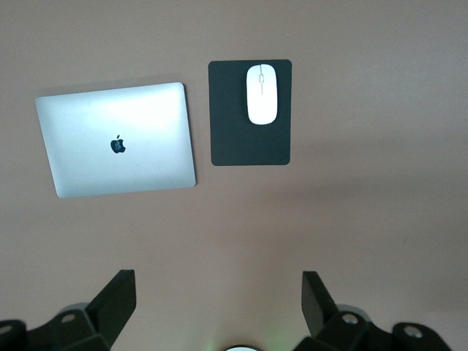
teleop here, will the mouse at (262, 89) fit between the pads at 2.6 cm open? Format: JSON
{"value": false}
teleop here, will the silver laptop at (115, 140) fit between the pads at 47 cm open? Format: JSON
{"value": true}
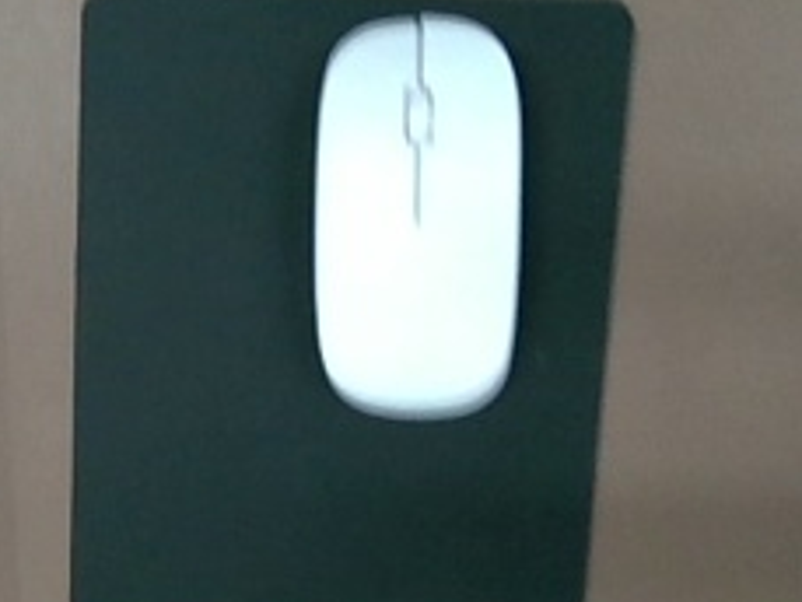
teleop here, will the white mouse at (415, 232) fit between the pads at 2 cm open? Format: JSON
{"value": false}
